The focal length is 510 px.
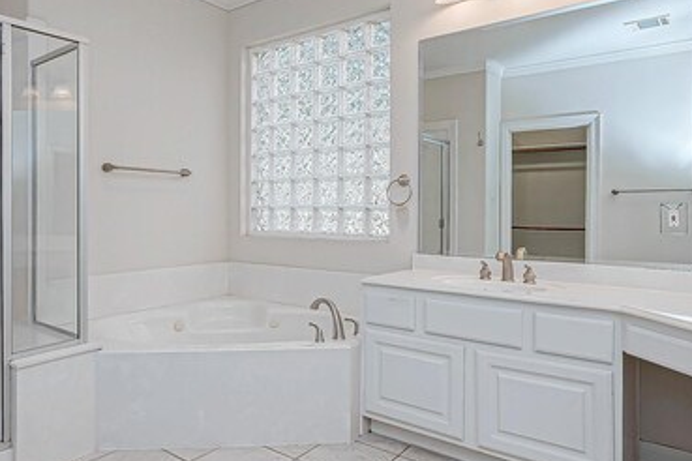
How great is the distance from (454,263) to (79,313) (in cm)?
186

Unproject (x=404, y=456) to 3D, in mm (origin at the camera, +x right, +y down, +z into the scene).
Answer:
(250, 1009, 2338)

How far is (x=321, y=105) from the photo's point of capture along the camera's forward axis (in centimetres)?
326

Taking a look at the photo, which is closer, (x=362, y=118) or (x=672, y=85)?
(x=672, y=85)

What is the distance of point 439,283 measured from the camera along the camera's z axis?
2.32 meters

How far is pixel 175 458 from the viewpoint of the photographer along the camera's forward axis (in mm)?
2245

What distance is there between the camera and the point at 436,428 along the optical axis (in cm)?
226

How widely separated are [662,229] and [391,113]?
1431mm

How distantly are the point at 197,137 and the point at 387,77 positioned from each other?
1372mm

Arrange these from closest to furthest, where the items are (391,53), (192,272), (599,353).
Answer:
1. (599,353)
2. (391,53)
3. (192,272)

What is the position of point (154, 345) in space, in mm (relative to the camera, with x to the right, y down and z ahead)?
(-1030, 613, 2665)

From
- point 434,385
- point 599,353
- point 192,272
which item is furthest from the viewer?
point 192,272

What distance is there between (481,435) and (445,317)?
487 mm

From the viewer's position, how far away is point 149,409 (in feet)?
7.61

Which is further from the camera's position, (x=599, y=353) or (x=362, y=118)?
(x=362, y=118)

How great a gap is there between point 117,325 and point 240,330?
0.72 meters

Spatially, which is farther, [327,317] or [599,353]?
[327,317]

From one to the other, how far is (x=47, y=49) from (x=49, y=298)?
1.16m

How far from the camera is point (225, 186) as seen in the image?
12.0ft

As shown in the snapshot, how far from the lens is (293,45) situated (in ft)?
11.0

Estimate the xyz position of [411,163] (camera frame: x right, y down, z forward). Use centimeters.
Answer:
(35, -37, 282)

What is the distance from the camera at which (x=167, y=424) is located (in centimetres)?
233

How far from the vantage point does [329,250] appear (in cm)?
320
